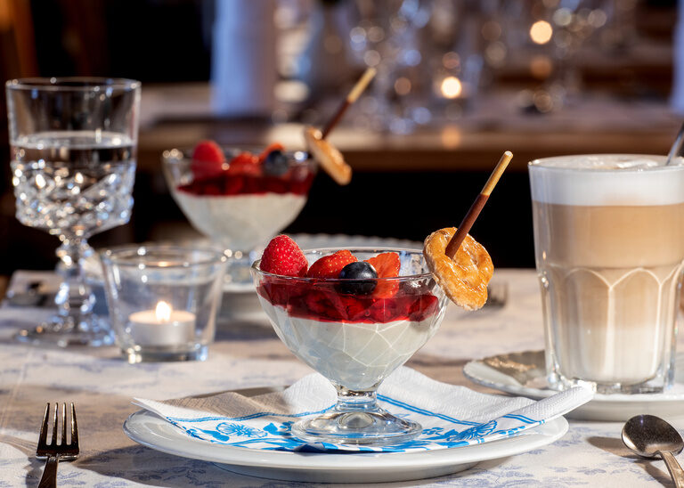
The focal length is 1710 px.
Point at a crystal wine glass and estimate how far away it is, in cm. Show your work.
Location: (72, 182)
Edge pixels: (67, 345), (75, 77)
Span in pixels = √((75 − 67)² + (345 − 77)²) = 268 px
Actual span ≈ 17.3 cm
Depth = focal length × actual span ÷ span in pixels = 1710 × 17.3 ÷ 268 = 110.4 cm
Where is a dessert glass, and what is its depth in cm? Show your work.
Location: (354, 340)
Edge pixels: (349, 249), (360, 443)
Span in pixels = √((360 − 349)² + (443 − 249)²) = 194 px
Actual span ≈ 9.2 cm
Depth = focal length × actual span ÷ span in pixels = 1710 × 9.2 ÷ 194 = 81.1 cm
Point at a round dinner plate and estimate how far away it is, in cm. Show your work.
Location: (334, 464)
Edge pixels: (124, 428), (562, 435)
Span in pixels = √((562 − 124)² + (435 − 428)²) = 438 px
Actual span ≈ 19.5 cm
Depth = focal length × actual span ÷ span in pixels = 1710 × 19.5 ÷ 438 = 76.1 cm
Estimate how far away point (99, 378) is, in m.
0.966
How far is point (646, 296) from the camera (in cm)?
89.8
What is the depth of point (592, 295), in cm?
89.9
